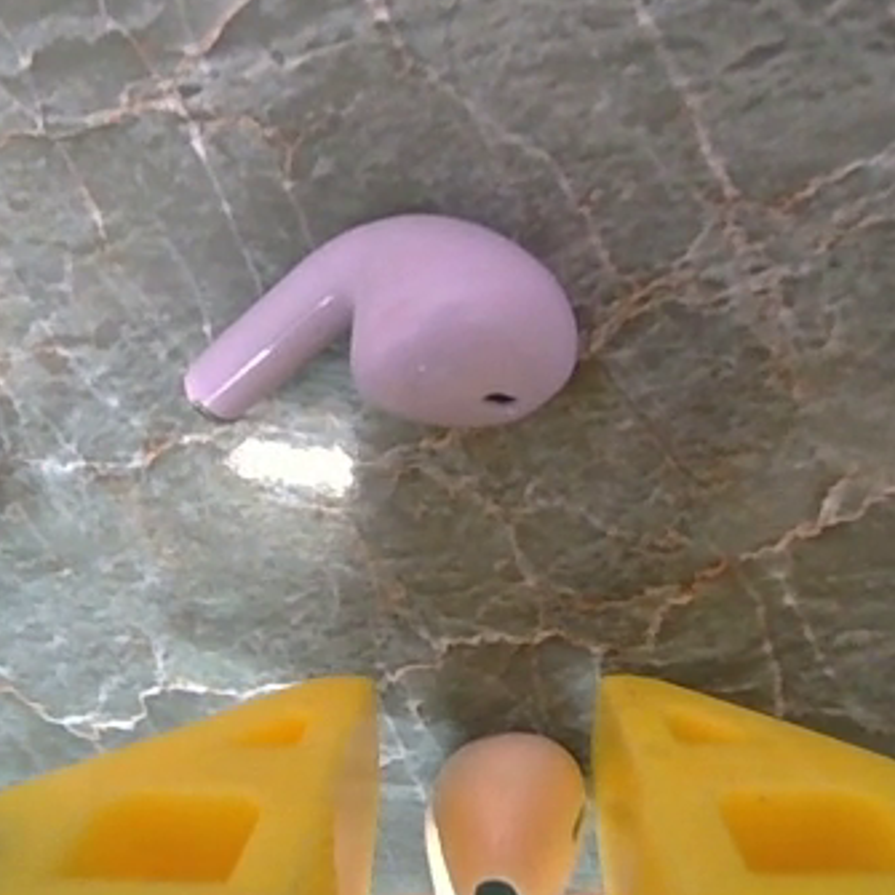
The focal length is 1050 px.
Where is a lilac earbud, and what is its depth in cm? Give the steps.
Location: (463, 324)
Edge pixels: (379, 405), (386, 220)
Span in the image = √((386 − 379)² + (405 − 220)²) = 185 px
Physical span ≈ 1.3 cm
Distance from the camera = focal length × physical span / span in the image = 1050 × 1.3 / 185 = 7.4 cm
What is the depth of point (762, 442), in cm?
7.9
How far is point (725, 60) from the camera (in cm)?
7.0
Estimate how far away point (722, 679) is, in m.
0.087
